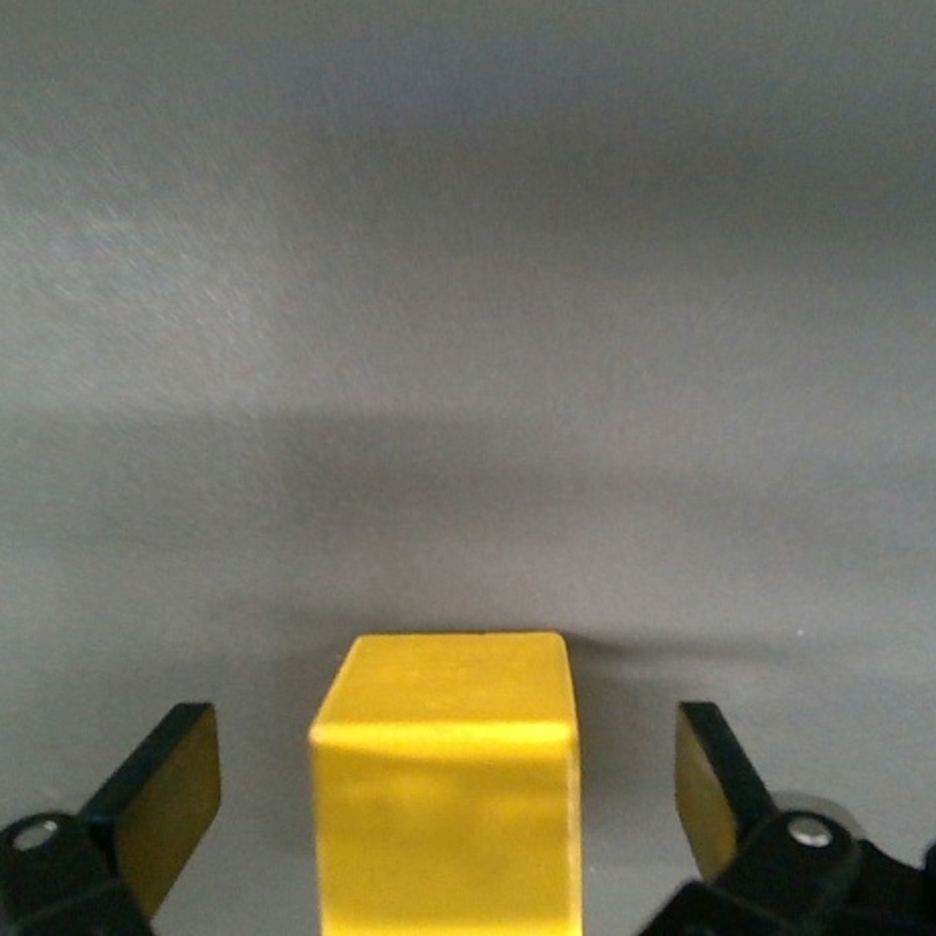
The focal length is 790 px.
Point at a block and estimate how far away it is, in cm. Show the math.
Location: (447, 777)
Edge pixels: (312, 787), (581, 782)
Apparent span = √((581 - 312)² + (787 - 782)²) = 269 px
Physical span ≈ 4.7 cm
Depth = focal length × physical span / apparent span = 790 × 4.7 / 269 = 13.8 cm
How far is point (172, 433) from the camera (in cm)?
18.1
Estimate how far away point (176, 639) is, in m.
0.187
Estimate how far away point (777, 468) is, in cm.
18.0
